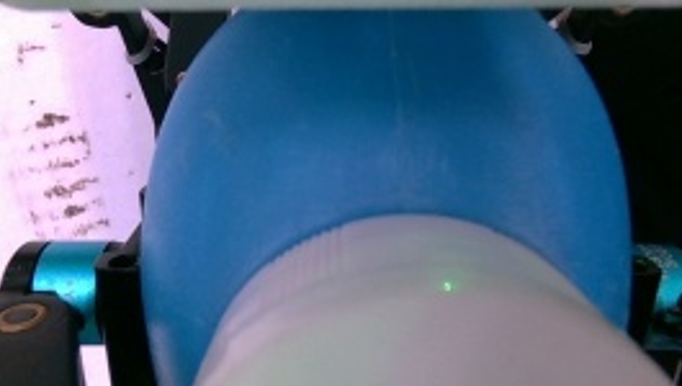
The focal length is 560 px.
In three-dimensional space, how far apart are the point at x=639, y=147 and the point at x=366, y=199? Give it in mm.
369 millimeters.
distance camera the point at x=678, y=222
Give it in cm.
39.3 centimeters.
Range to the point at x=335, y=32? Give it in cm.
8.9 centimeters.
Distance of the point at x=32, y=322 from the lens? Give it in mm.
83 millimeters.
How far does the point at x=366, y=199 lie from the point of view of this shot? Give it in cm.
8.0 centimeters.
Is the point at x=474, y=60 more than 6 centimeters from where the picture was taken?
Yep.
